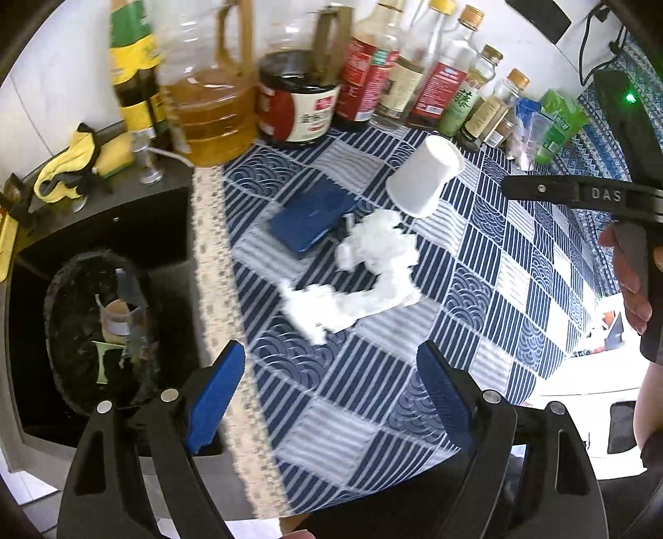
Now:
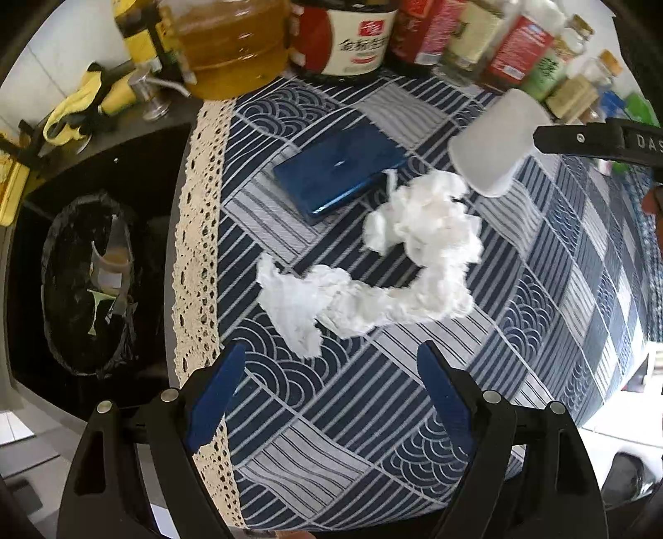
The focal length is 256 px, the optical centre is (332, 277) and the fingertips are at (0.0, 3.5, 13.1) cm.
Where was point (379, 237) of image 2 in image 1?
[347, 260]
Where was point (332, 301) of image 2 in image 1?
[324, 307]
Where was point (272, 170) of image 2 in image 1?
[264, 223]
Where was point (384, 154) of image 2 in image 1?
[341, 202]
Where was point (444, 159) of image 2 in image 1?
[383, 196]
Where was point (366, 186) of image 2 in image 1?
[333, 227]
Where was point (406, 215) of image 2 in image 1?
[362, 243]
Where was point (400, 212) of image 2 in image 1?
[358, 242]
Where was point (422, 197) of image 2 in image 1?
[372, 229]
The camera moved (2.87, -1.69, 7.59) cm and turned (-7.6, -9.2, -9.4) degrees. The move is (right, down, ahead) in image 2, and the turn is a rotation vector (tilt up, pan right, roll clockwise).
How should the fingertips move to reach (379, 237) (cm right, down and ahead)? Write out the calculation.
In image 1: (347, 260)
Lens distortion: small
With the camera's turn undone = (347, 260) rotated by (7.6, 9.2, 9.4) degrees = (395, 231)
Shift in x = 395 - 379 = 16 px
Pixels from centre = 395 - 332 = 63 px
Depth = (focal length · move right - pixels from centre · move ahead) / shift = (256 · 2.87 - 63 · 7.59) / 16 = (734.72 - 478.17) / 16 = 256.55 / 16 = 16.0 cm
Right of the camera = (x - centre x) · depth / focal length = (379 - 332) · 16.0 / 256 = 2.9 cm
Down from the camera = (y - centre y) · depth / focal length = (237 - 277) · 16.0 / 256 = -2.5 cm
Offset = (right, down, depth) - fingertips = (2.9, -2.5, 16.0) - (0.0, 3.5, 13.1) = (2.9, -6.0, 2.9) cm
Between the fingers? no
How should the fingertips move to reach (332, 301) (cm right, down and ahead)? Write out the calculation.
In image 1: (324, 307)
Lens distortion: small
With the camera's turn undone = (324, 307) rotated by (7.6, 9.2, 9.4) degrees = (363, 275)
Shift in x = 363 - 332 = 31 px
Pixels from centre = 363 - 332 = 31 px
Depth = (focal length · move right - pixels from centre · move ahead) / shift = (256 · 2.87 - 31 · 7.59) / 31 = (734.72 - 235.29) / 31 = 499.43 / 31 = 16.1 cm
Right of the camera = (x - centre x) · depth / focal length = (332 - 332) · 16.1 / 256 = 0.0 cm
Down from the camera = (y - centre y) · depth / focal length = (301 - 277) · 16.1 / 256 = 1.5 cm
Offset = (right, down, depth) - fingertips = (0.0, 1.5, 16.1) - (0.0, 3.5, 13.1) = (0.0, -2.0, 3.0) cm
Between the fingers? no
